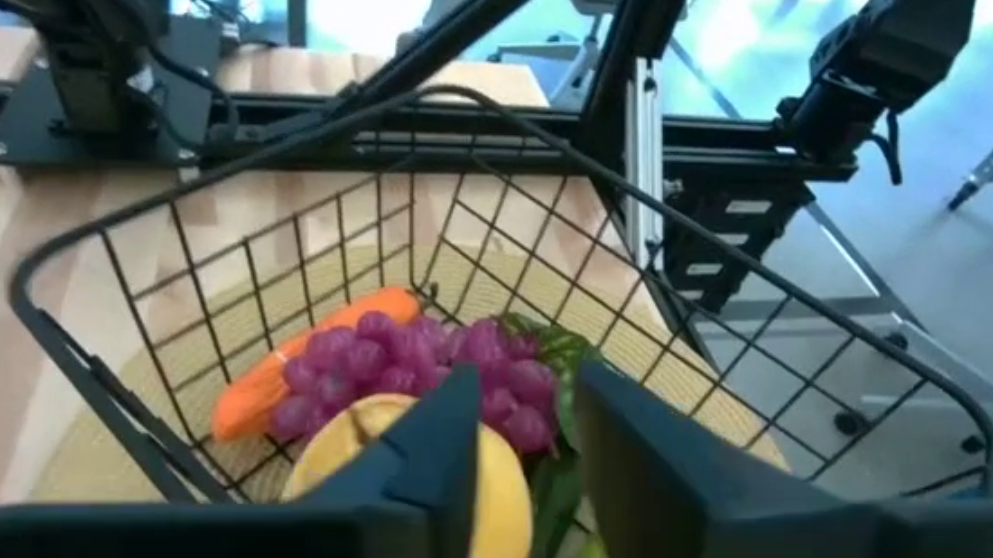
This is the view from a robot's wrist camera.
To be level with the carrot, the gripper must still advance 5.2in.
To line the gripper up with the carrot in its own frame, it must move 3.3in down.
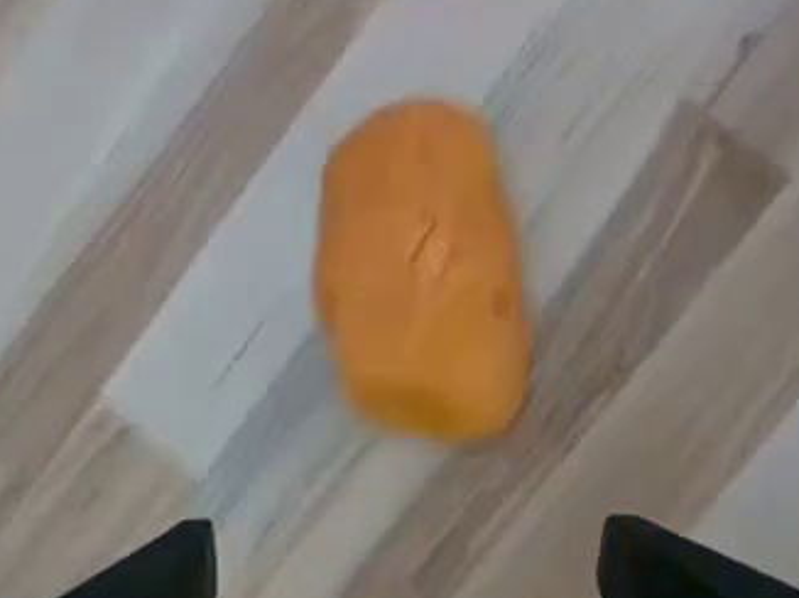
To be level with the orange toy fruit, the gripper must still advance 4.0in.
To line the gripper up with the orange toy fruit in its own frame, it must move 0.5in up.
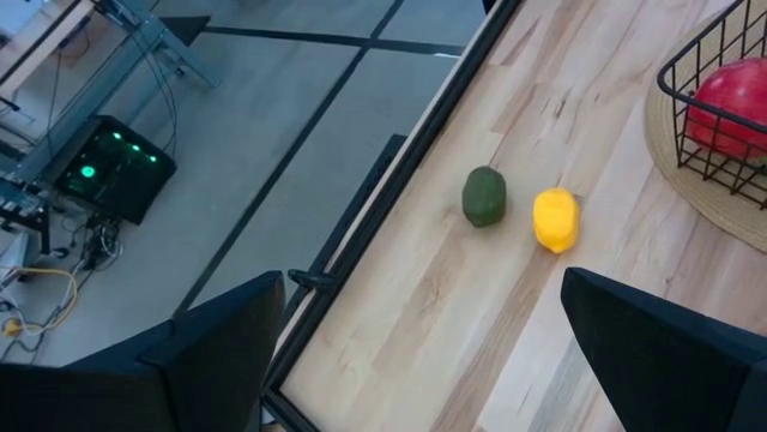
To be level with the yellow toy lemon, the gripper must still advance 11.2in.
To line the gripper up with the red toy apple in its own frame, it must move 1.8in up.
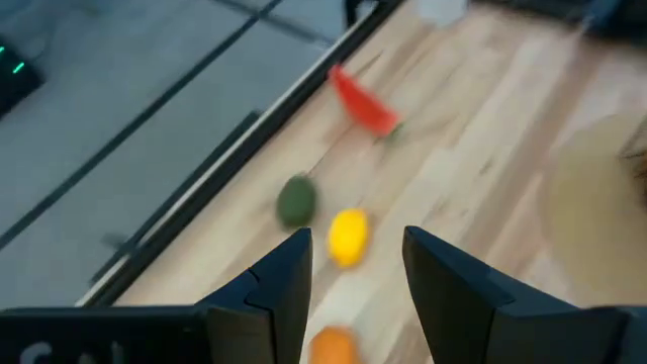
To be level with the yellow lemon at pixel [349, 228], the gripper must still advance 10.1in.
